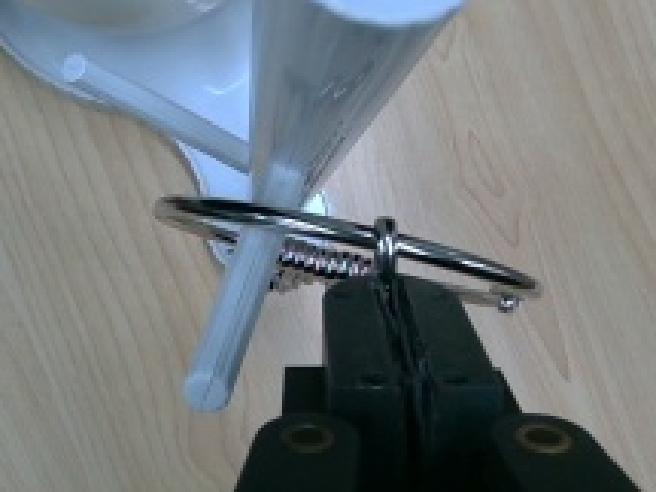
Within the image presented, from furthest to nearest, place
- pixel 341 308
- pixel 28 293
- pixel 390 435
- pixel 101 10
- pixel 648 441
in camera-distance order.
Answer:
pixel 648 441 → pixel 28 293 → pixel 101 10 → pixel 341 308 → pixel 390 435

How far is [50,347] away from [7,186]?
7.6cm

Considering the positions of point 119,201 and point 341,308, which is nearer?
point 341,308

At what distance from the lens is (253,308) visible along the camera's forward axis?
10.1cm

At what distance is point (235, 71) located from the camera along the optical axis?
30.8cm

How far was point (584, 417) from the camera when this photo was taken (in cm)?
32.5

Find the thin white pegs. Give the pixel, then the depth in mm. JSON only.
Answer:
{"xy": [235, 302], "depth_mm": 102}

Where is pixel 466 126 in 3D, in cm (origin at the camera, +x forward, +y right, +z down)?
(32.8, 6.8, -5.8)

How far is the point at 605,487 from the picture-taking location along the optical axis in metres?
0.062

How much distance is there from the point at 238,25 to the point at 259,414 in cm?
18.0

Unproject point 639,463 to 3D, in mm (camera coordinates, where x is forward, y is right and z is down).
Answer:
(327, 158, 110)

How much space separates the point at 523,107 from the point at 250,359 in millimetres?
182

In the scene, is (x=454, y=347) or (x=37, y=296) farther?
(x=37, y=296)

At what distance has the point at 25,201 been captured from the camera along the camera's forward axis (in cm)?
30.1

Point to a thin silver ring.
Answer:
(353, 241)

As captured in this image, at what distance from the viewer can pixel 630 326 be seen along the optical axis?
33.1 centimetres

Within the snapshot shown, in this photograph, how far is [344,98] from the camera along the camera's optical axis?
77 mm

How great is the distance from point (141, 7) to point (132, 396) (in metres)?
0.166

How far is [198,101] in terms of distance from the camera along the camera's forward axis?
0.304m
